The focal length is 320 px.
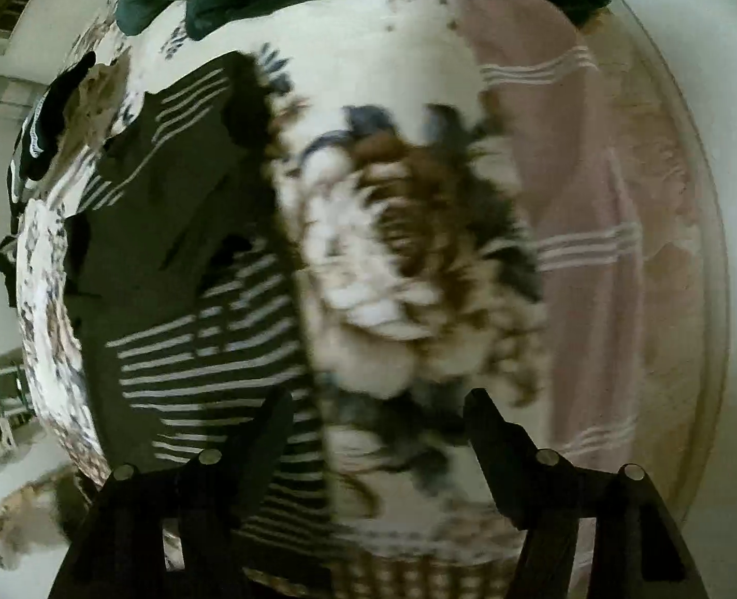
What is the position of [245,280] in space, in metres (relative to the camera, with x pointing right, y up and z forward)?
(-0.114, 0.018, 0.282)

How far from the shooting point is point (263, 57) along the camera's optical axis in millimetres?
275

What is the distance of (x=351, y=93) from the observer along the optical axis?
251mm

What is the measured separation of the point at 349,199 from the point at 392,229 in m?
0.047

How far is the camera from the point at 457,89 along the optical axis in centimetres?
22.0

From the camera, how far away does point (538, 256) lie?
212 millimetres

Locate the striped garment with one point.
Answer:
[208,367]

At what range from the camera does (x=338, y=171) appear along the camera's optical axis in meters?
0.260

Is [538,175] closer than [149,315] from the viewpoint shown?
Yes

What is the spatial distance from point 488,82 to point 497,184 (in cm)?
9.7

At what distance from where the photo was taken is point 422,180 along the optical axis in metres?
0.236

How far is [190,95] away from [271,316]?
12.57 inches

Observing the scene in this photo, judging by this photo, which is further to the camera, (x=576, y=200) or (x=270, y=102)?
(x=270, y=102)

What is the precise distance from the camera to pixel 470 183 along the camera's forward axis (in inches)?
8.85

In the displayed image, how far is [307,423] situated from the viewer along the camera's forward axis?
0.268m

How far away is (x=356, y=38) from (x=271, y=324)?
296 mm

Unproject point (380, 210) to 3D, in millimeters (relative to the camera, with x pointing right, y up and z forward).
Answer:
(10, 71, 249)
